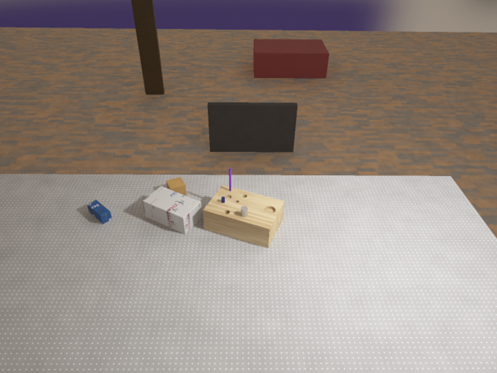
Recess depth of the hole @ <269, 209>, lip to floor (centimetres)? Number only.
0.7
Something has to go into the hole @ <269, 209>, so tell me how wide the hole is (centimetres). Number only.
2.4
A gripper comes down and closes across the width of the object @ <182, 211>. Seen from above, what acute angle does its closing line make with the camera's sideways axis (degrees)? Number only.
61
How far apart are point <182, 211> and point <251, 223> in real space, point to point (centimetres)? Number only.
15.0
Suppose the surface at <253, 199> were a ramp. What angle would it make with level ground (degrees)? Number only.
0
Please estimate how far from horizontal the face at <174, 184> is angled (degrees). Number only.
2
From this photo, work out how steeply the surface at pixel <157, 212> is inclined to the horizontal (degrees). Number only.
90
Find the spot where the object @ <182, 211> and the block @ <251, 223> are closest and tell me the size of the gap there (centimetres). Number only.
2.1
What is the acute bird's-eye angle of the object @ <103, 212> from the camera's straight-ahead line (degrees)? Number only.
48
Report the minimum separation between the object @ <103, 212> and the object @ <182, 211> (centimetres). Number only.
7.1
